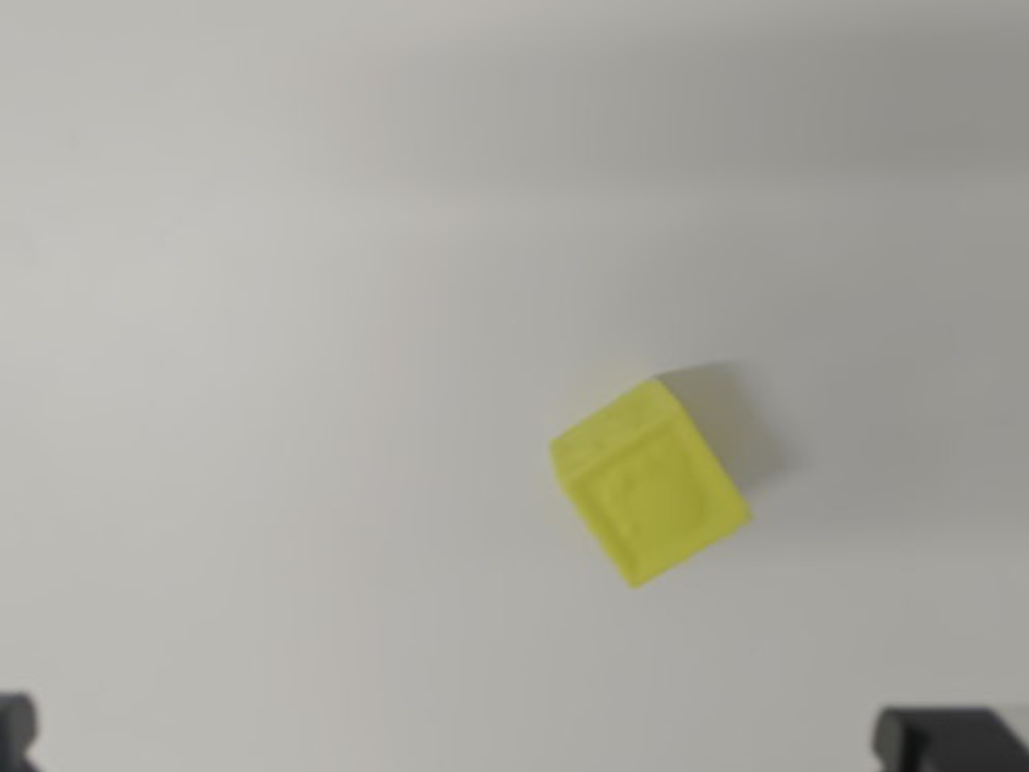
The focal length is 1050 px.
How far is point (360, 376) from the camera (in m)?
0.44
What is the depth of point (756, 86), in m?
0.41
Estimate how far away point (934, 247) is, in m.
0.42
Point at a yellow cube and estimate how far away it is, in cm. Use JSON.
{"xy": [650, 491], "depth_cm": 40.3}
